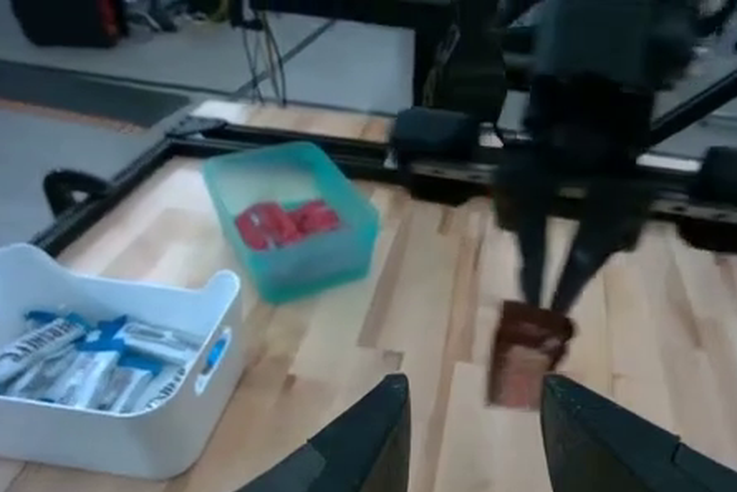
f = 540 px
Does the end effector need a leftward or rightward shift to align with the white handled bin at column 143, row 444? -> Left, judging by the image.
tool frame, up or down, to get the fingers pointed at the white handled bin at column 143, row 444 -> You'd move down.
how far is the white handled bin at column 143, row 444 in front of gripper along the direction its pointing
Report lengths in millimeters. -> Around 176 mm forward.
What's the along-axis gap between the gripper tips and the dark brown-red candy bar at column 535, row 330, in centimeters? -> 11.9 cm.
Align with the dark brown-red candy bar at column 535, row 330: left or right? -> right
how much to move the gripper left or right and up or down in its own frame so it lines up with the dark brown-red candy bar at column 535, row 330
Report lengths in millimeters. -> Shift 36 mm right and 36 mm down.
